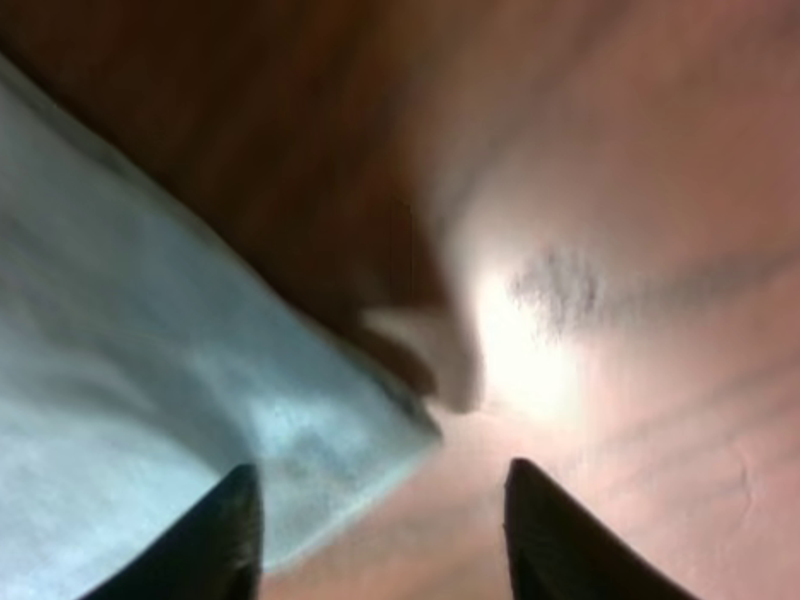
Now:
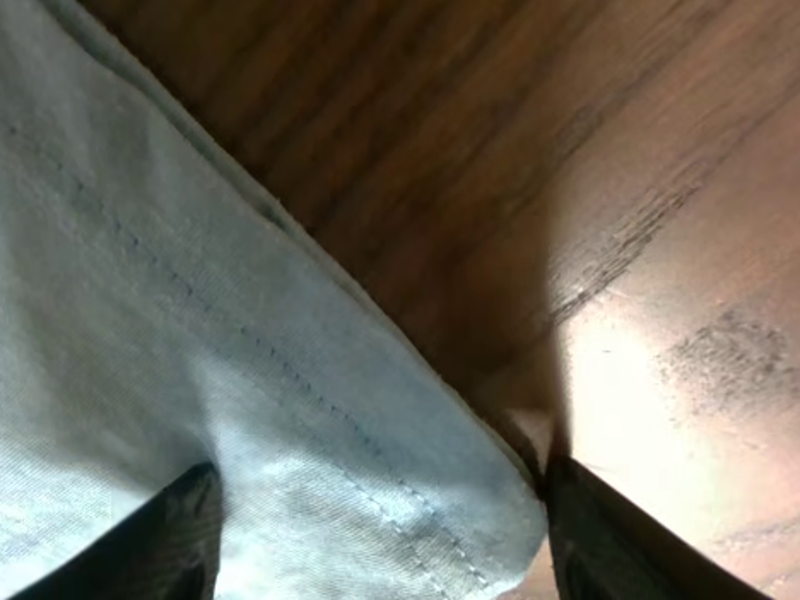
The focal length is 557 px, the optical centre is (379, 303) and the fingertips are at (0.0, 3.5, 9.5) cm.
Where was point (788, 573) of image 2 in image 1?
[630, 485]
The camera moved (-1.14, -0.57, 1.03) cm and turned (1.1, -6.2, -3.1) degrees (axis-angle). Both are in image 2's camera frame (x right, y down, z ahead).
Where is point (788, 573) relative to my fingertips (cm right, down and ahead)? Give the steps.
Match in image 1: (630, 485)
Lens distortion: small
With the camera's turn undone = (630, 485) rotated by (-1.1, 6.2, 3.1) degrees = (697, 524)
Disparity in x = 697 − 788 = -91 px
Pixels from centre = 697 − 379 = 318 px
Depth = (focal length × move right − pixels from centre × move ahead) ÷ disparity = (557 × (-1.14) − 318 × 1.03) ÷ (-91) = (-634.98 − 327.54) ÷ (-91) = -962.52 ÷ (-91) = 10.6 cm
Right of the camera = (x − centre x) × depth ÷ focal length = (788 − 379) × 10.6 ÷ 557 = 7.8 cm
Down from the camera = (y − centre y) × depth ÷ focal length = (573 − 303) × 10.6 ÷ 557 = 5.1 cm
Offset = (right, down, depth) − fingertips = (7.8, 5.1, 10.6) − (0.0, 3.5, 9.5) = (7.8, 1.6, 1.1) cm
Between the fingers? no
